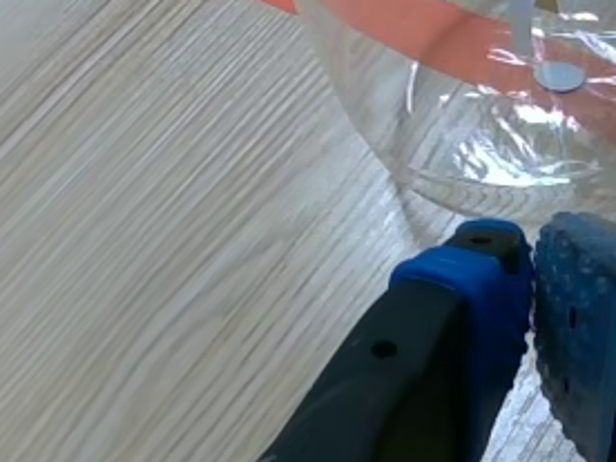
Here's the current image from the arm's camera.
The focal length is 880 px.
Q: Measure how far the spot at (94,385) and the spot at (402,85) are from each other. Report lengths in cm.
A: About 9.6 cm
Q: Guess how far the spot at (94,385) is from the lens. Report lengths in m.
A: About 0.207 m
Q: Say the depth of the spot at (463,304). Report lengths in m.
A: About 0.103 m
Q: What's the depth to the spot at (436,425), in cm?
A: About 9.6 cm
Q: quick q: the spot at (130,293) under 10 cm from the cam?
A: No
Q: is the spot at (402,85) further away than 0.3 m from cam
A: No
